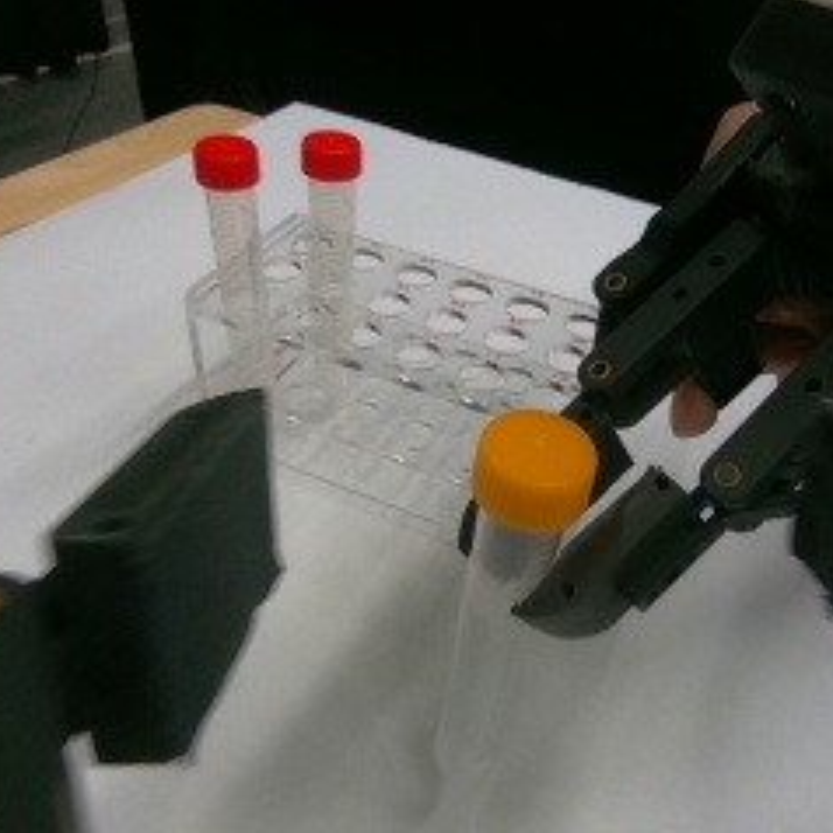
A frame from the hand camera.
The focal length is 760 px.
What's the actual width across the orange cap? Answer in a sentence.

It measures about 2.0 centimeters.

Depth to the orange cap, please. Tell me briefly.

13.0 centimeters or so.

